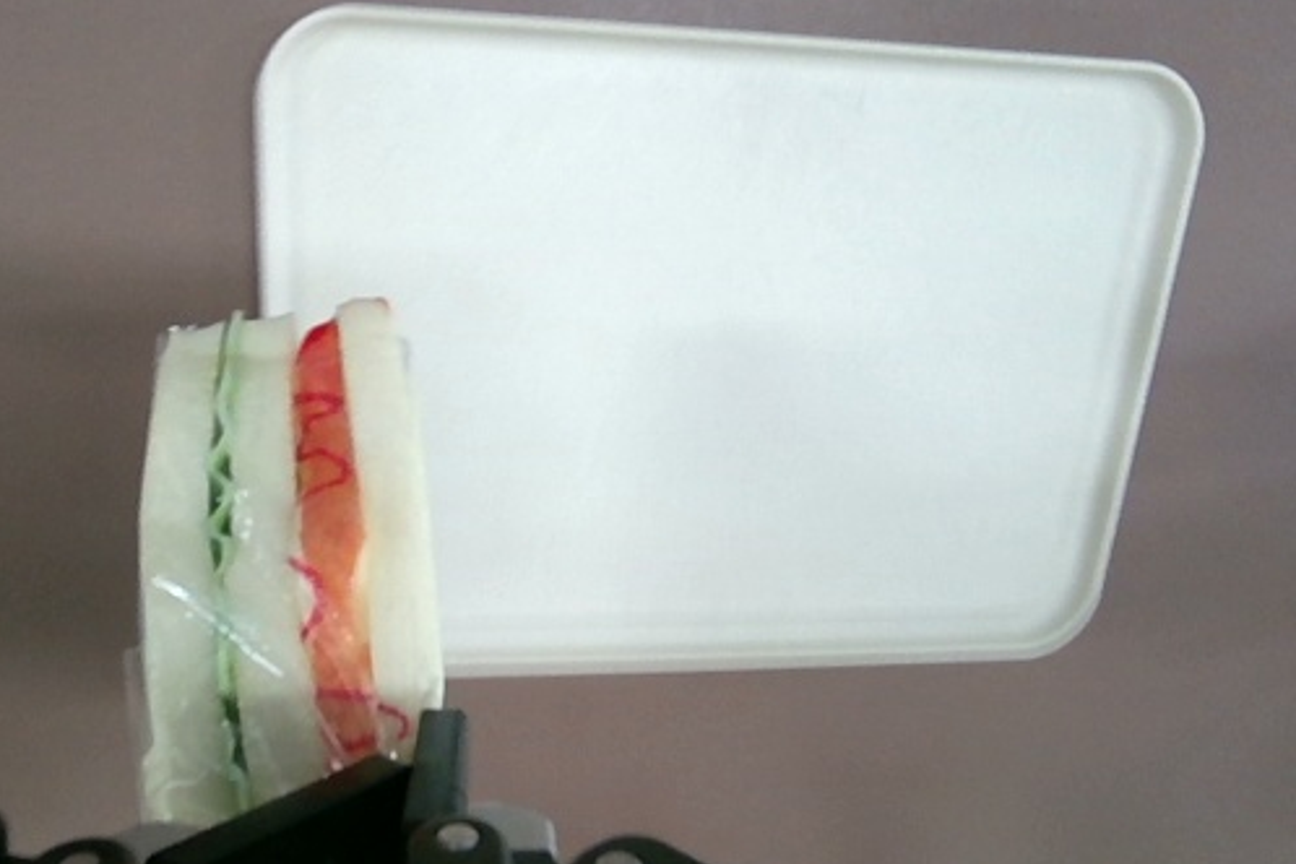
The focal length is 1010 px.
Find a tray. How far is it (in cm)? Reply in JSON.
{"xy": [792, 337], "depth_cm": 42.5}
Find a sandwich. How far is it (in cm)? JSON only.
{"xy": [292, 573], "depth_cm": 15.1}
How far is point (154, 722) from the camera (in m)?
0.15
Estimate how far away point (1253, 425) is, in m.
0.47
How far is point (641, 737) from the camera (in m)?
0.47
